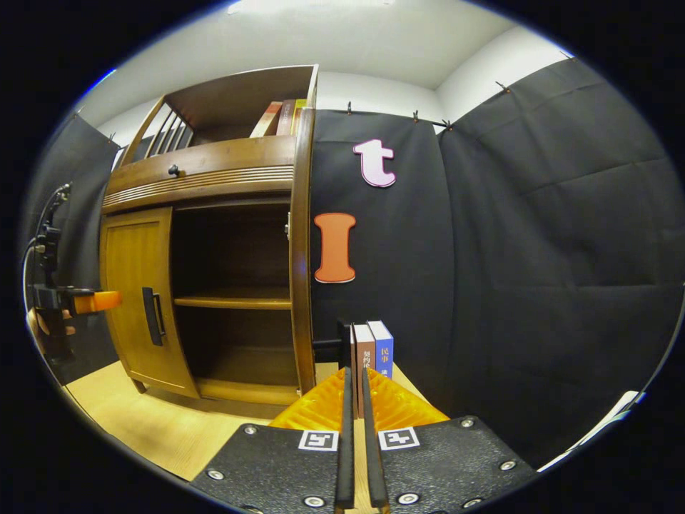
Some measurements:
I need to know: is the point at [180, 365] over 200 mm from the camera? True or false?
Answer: true
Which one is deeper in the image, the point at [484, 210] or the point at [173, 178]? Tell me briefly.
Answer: The point at [484, 210] sits farther back.
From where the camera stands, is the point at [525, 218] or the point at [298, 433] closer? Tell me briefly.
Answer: The point at [298, 433] is in front.
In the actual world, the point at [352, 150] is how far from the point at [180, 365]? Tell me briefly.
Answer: Roughly 1120 mm in a straight line.
